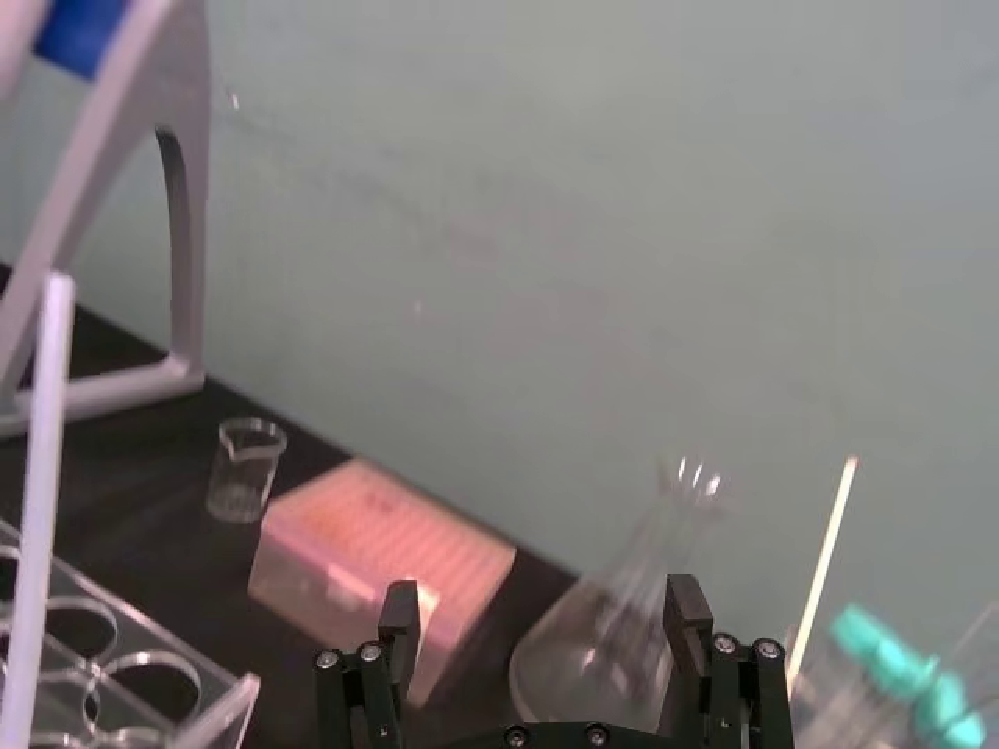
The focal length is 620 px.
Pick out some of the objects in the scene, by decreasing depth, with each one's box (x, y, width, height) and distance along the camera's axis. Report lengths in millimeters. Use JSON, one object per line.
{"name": "small glass beaker", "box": [206, 417, 81, 106], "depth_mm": 356}
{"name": "gray plastic stand", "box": [0, 0, 211, 437], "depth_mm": 341}
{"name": "white plastic rod", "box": [785, 456, 74, 240], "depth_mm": 340}
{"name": "glass erlenmeyer flask", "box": [509, 459, 212, 273], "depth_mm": 303}
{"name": "pink pipette tip box", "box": [250, 459, 265, 246], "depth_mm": 302}
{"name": "tube with teal cap", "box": [791, 605, 146, 144], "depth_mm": 278}
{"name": "white plastic rod", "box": [0, 273, 75, 476], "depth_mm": 164}

